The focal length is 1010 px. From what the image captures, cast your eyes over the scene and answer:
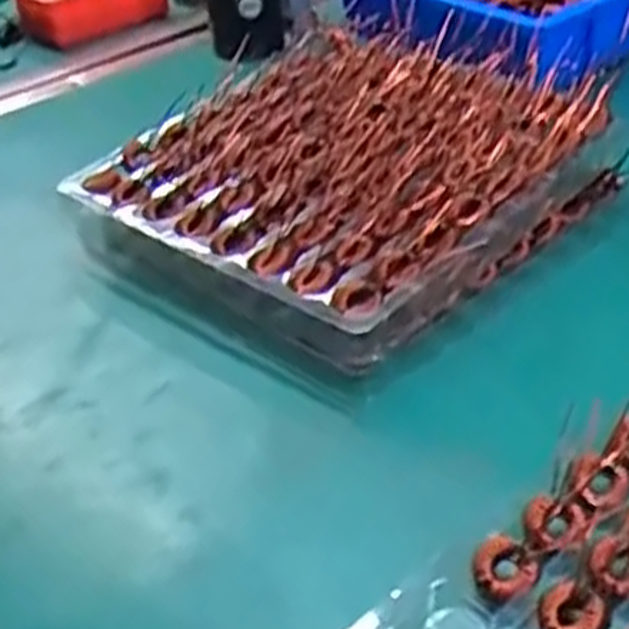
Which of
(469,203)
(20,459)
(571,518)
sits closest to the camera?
(571,518)

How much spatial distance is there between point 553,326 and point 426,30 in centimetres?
29.4

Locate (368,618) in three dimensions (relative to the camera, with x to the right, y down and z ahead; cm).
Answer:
(2.2, 12.0, 40.6)

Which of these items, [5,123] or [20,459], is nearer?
[20,459]

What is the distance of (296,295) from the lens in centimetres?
56.8

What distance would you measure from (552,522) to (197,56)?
767 mm

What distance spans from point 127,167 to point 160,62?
40.2cm

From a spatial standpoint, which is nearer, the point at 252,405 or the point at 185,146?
the point at 252,405

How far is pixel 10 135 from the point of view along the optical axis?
35.86 inches

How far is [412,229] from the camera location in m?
0.590

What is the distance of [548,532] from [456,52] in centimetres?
42.6

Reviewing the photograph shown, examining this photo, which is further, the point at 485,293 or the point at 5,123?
the point at 5,123

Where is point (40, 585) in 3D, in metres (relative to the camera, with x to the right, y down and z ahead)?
(-0.119, 0.117, 0.453)

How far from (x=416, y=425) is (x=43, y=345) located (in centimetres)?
24.8

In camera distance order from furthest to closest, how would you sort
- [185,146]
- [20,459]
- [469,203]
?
[185,146] → [469,203] → [20,459]

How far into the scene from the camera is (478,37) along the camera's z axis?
29.21 inches

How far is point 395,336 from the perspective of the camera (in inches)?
22.02

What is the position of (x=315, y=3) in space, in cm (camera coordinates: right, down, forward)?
(0.1, -35.0, 111.3)

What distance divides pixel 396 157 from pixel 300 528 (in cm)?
27.1

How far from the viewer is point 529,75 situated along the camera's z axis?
27.36 inches

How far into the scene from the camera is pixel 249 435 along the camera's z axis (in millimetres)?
545

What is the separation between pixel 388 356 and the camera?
555 mm

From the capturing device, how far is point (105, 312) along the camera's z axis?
65.2cm
